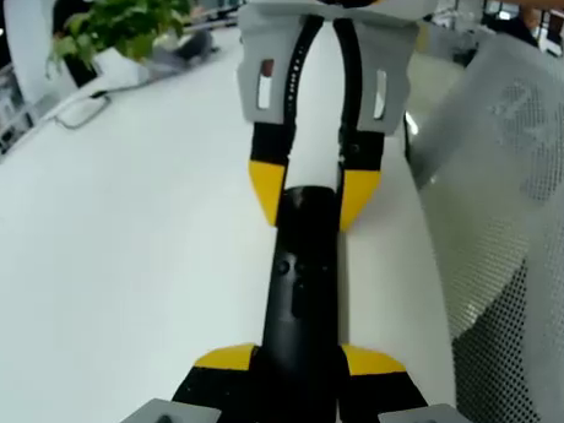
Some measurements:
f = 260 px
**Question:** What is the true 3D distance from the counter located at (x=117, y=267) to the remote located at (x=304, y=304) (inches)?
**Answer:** About 6.1 inches, straight-line.

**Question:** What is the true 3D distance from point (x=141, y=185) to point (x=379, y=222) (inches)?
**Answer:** About 9.1 inches, straight-line.

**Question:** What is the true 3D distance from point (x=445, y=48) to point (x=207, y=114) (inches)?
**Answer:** About 151.3 inches, straight-line.

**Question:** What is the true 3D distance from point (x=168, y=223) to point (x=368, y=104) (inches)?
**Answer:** About 6.9 inches, straight-line.

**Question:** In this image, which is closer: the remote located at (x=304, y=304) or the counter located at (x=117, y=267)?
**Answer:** The remote sits closer.

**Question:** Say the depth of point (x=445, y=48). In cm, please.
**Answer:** It's roughly 252.4 centimeters from the lens.

